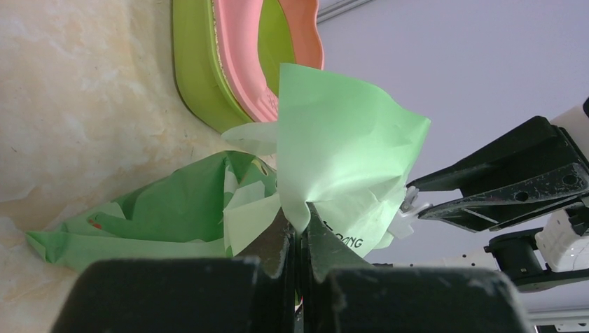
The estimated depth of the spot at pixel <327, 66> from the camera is 39.4 inches.
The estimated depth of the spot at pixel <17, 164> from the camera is 8.3 inches.
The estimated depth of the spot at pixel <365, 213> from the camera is 5.6 inches.
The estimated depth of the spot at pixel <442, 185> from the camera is 11.2 inches.
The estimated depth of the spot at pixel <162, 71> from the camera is 14.6 inches.
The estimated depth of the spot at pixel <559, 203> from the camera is 9.6 inches.
